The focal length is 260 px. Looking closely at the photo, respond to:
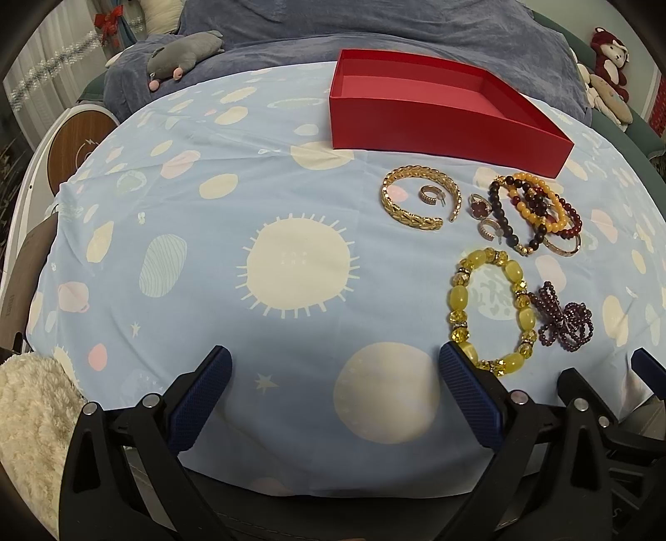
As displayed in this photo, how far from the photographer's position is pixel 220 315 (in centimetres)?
12.9

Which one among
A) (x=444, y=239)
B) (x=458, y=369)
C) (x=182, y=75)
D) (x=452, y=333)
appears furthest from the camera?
(x=182, y=75)

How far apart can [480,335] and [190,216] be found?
20.8 cm

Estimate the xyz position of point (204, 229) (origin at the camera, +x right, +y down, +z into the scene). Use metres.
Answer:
(-0.090, -0.028, 0.161)

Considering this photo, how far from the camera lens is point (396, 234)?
15.2 cm

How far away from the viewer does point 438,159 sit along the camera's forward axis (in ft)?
0.621

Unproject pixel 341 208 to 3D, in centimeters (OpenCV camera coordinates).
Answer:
(0.5, -4.0, 16.3)

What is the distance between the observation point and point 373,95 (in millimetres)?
268

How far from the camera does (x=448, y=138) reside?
0.177 meters

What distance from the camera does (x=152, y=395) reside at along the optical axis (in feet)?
0.209

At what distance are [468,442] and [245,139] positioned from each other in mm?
294

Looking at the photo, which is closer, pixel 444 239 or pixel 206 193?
pixel 444 239

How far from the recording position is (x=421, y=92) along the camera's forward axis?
0.279 meters

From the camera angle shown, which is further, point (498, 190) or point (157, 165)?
point (157, 165)

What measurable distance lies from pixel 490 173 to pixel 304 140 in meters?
0.169

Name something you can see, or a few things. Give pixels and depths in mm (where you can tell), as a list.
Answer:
- cloth [208,250]: 152 mm
- empty red box [437,125]: 168 mm
- grey plush toy [183,54]
- gold chain bangle [418,204]
- yellow bead bracelet [489,308]
- purple bead strand [562,321]

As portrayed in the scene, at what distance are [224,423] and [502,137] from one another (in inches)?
11.04

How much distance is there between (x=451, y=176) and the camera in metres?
0.178
